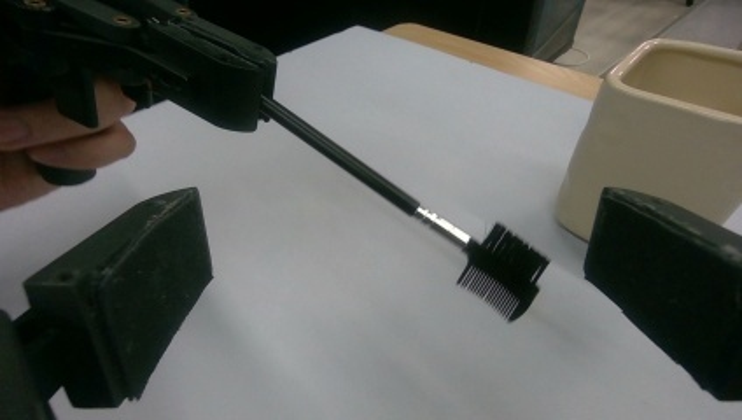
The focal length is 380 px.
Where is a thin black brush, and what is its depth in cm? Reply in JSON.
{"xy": [506, 266], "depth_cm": 12.4}
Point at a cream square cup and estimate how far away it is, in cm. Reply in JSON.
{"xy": [658, 147], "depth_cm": 18.8}
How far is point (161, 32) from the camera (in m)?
0.117
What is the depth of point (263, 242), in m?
0.273
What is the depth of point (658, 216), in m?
0.066
